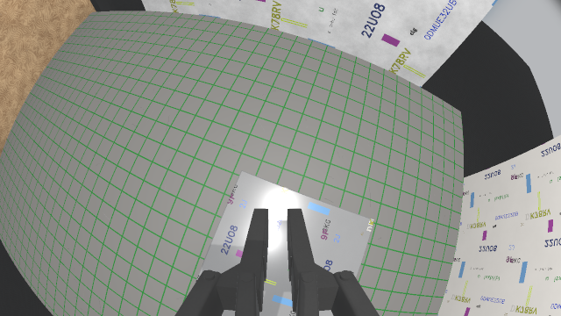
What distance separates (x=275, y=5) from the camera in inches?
18.11

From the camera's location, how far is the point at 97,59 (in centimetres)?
28.8

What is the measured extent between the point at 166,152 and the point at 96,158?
0.119 metres

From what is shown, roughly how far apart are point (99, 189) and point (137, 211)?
73mm

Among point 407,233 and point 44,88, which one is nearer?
point 407,233

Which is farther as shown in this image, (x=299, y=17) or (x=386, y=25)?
(x=299, y=17)

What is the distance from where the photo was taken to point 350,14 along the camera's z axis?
16.38 inches

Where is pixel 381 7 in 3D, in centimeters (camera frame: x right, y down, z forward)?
(22.0, -32.7, 36.5)

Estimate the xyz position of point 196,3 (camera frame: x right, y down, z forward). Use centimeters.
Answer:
(-24.6, -45.4, 50.2)

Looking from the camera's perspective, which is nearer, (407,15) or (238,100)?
(238,100)

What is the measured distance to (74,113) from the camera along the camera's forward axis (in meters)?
0.251

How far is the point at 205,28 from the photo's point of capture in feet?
1.039

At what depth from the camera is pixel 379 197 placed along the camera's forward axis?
0.810ft

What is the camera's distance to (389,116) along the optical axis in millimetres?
286

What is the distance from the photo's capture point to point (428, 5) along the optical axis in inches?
12.03

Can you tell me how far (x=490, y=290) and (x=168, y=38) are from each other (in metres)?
0.836

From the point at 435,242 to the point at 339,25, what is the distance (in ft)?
1.629
